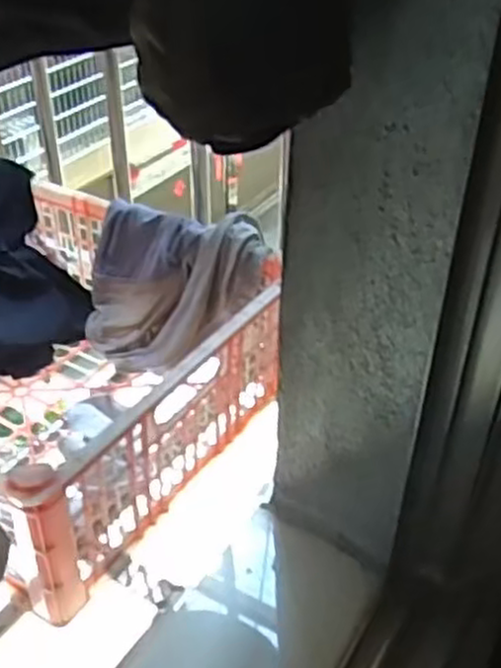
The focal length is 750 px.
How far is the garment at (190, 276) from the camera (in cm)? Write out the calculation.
Endpoints: (91, 286), (266, 286)
True span ~ 18.0 cm
Span in the image = 266 - 91 = 175 px
Depth = focal length * true span / span in the image = 750 * 18.0 / 175 = 77.1 cm
